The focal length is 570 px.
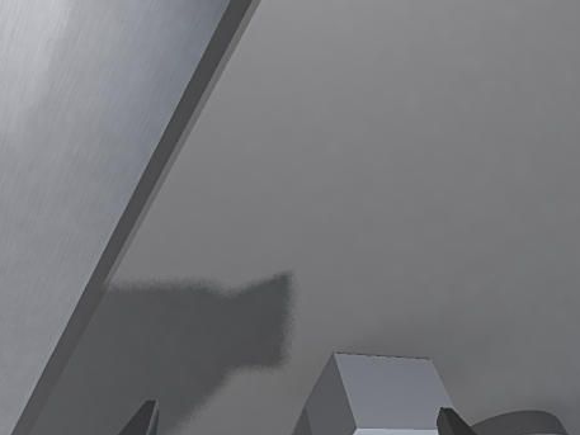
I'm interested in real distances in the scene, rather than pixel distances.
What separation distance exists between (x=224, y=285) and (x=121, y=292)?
0.149 ft

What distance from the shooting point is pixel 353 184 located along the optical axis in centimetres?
23.2

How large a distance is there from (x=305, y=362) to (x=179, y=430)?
0.283 feet

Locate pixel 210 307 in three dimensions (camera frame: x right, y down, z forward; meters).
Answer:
(-0.037, 0.042, 0.261)

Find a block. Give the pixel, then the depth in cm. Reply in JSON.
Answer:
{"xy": [377, 417], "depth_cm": 27.2}

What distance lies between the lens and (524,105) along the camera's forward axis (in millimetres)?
225

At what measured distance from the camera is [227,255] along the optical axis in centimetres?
24.3

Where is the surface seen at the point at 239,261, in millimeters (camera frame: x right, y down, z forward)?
(-22, 20, 246)

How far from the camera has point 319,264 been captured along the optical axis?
0.842ft

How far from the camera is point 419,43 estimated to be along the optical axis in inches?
7.87

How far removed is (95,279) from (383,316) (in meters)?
0.143

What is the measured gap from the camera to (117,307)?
24.9cm

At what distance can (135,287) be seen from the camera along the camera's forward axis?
24.4cm

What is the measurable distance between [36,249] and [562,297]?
1204 millimetres

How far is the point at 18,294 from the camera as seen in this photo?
1.338m
